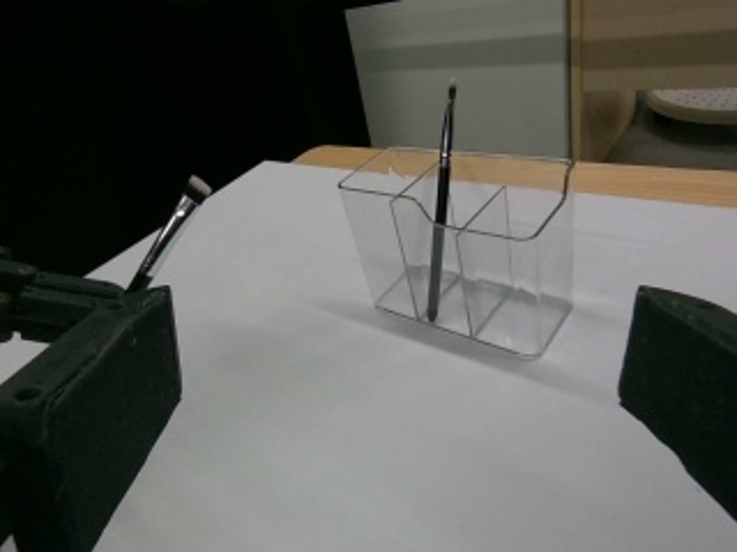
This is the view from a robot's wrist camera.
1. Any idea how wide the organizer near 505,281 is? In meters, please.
0.131m
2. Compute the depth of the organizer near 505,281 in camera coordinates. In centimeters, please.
27.1cm
